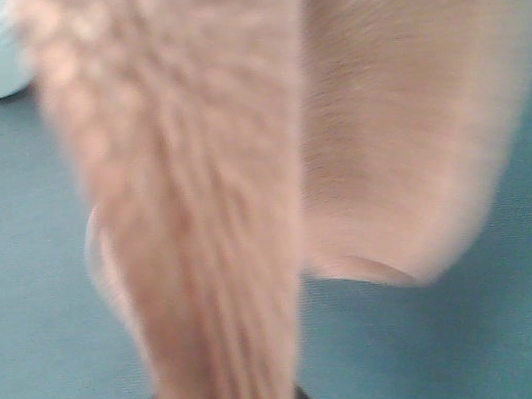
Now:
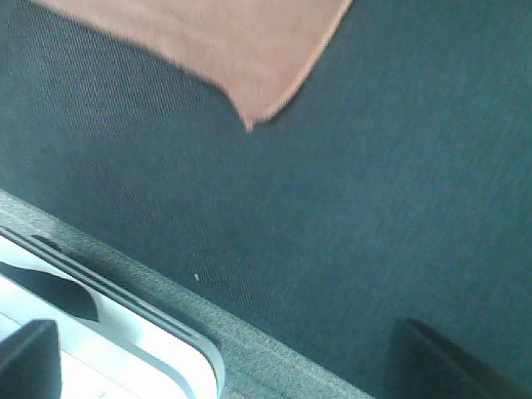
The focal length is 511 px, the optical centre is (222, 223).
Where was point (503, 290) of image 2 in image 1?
out of view
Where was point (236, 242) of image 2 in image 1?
out of view
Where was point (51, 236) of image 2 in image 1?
out of view
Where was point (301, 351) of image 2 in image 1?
out of view
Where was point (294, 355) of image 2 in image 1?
out of view
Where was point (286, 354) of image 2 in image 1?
out of view
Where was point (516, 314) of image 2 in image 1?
out of view
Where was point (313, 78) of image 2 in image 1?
out of view
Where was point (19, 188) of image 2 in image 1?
out of view
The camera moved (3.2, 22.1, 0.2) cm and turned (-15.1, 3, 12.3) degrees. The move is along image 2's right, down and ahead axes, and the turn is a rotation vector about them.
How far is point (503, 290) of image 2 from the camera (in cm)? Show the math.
Match in image 1: out of view, so can't triangulate
Depth by eye ≈ 30.1 cm
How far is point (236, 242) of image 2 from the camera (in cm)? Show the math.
Match in image 1: out of view, so can't triangulate
Depth by eye ≈ 32.4 cm
